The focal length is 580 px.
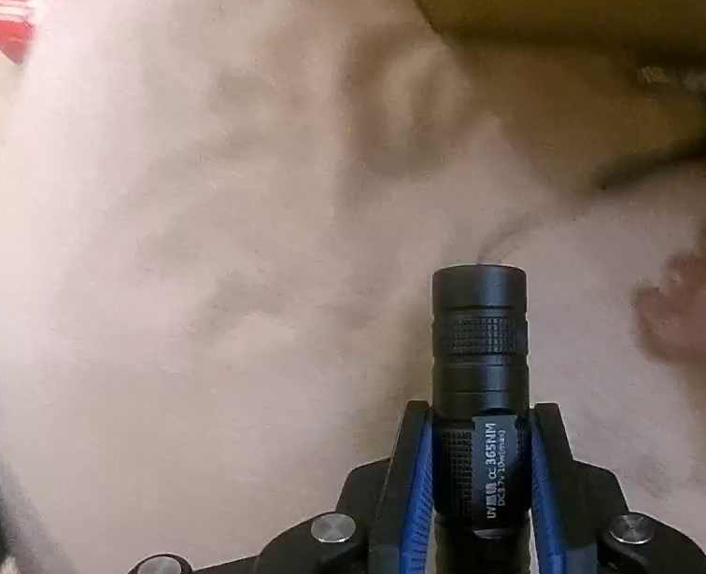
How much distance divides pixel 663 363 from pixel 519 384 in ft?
0.234

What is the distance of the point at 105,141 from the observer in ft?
0.662

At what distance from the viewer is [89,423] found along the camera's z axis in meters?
0.186

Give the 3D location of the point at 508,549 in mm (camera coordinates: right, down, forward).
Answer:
(28, 51, 99)

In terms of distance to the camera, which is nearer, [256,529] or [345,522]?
[345,522]

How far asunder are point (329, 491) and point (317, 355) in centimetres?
4.1

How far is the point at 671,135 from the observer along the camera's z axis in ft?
0.512

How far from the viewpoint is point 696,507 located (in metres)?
0.139

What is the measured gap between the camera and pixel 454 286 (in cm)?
11.0

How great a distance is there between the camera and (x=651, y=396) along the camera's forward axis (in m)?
0.148

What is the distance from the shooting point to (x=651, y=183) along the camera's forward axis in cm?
15.6

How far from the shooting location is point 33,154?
0.700ft

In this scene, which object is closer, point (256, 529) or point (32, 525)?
point (256, 529)

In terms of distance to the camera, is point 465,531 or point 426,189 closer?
point 465,531

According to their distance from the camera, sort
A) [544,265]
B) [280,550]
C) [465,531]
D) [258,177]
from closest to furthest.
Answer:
[280,550] → [465,531] → [544,265] → [258,177]

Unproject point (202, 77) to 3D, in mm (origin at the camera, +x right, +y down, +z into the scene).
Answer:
(-57, -74, 195)

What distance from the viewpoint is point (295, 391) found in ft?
0.558

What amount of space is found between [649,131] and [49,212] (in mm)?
219

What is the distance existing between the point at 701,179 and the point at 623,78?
4.2 centimetres

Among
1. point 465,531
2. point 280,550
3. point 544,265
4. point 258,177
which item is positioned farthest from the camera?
point 258,177

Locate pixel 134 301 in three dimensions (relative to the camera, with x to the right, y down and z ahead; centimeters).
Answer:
(-7.6, 0.5, 18.8)

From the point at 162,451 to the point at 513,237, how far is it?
0.130 m

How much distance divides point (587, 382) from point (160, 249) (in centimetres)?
14.2
